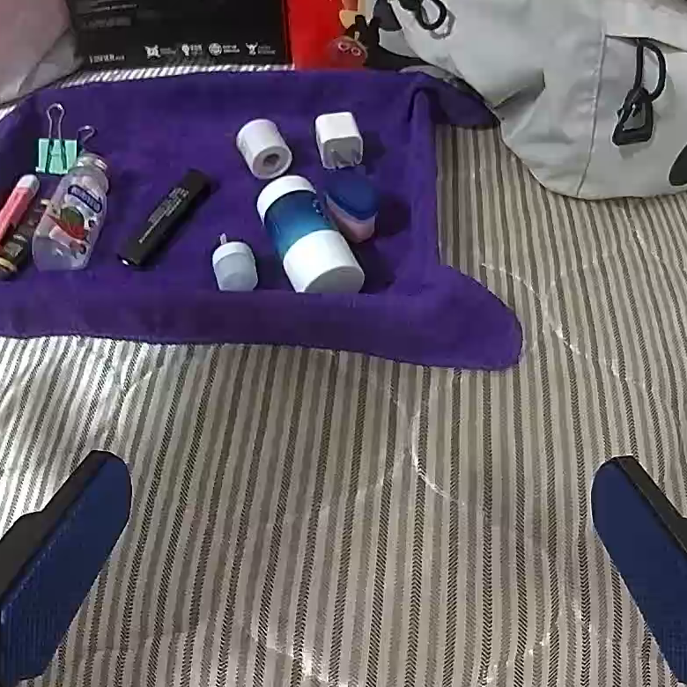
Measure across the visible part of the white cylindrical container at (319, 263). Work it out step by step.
Real size ≈ 3.2 cm
Edge pixels: (279, 255), (333, 226)
Apparent size = √((333 - 279)² + (255 - 226)²) = 61 px
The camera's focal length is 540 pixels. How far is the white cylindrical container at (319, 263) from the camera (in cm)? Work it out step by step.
Depth = focal length · real size / apparent size = 540 · 3.2 / 61 = 28.3 cm
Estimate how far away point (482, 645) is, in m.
0.197
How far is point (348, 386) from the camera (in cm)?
27.1
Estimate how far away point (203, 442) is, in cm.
25.3
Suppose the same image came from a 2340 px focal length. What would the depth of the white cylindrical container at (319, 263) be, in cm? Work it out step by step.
Depth = focal length · real size / apparent size = 2340 · 3.2 / 61 = 122.8 cm
